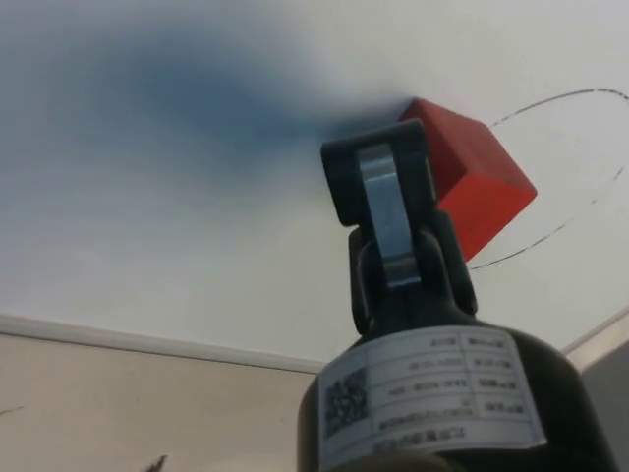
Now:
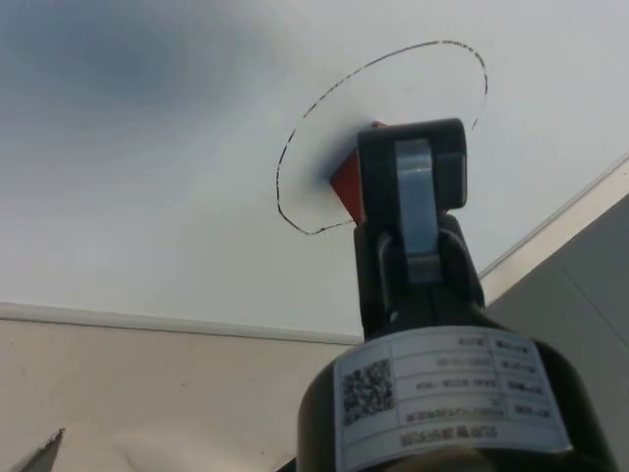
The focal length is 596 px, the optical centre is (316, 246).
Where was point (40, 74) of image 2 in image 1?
[196, 118]
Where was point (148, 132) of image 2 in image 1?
[288, 175]
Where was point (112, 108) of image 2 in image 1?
[257, 152]
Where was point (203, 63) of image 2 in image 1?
[350, 108]
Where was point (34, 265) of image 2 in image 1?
[165, 298]
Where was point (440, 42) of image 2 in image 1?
[595, 90]
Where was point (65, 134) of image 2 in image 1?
[210, 176]
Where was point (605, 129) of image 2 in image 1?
out of view
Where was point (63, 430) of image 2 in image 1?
[165, 457]
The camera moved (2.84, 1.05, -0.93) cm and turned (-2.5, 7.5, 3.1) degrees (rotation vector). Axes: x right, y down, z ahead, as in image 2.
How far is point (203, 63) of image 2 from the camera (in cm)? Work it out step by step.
In image 1: (350, 108)
Lens distortion: small
Corrected for the turn = (350, 108) rotated by (2.5, -7.5, -3.1) degrees = (263, 80)
Parallax in x = 263 - 203 = 60 px
Pixels from centre = 263 - 316 = -53 px
Depth = (focal length × move right - pixels from centre × move ahead) / parallax = (596 × 2.84 - (-53) × (-0.93)) / 60 = (1692.64 - 49.29) / 60 = 1643.35 / 60 = 27.4 cm
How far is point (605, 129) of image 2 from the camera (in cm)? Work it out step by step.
In image 1: out of view, so can't triangulate
Depth ≈ 49.9 cm
